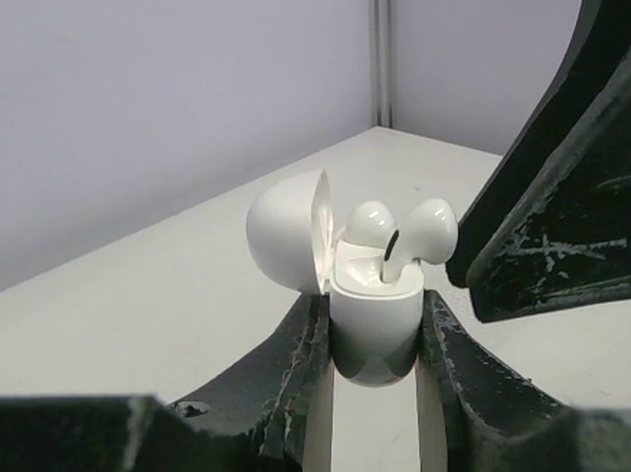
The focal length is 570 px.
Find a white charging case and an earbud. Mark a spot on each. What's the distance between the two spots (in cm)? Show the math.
White charging case: at (298, 251), depth: about 12.0 cm
Earbud: at (427, 238), depth: about 12.4 cm
Difference across the image: about 2.8 cm
Depth difference = 12.4 - 12.0 = 0.4 cm
Total distance = sqrt(difference across the image^2 + depth difference^2) = sqrt(2.8^2 + 0.4^2) = 2.8 cm
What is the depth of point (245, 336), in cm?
50.3
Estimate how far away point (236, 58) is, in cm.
74.3
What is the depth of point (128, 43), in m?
0.628
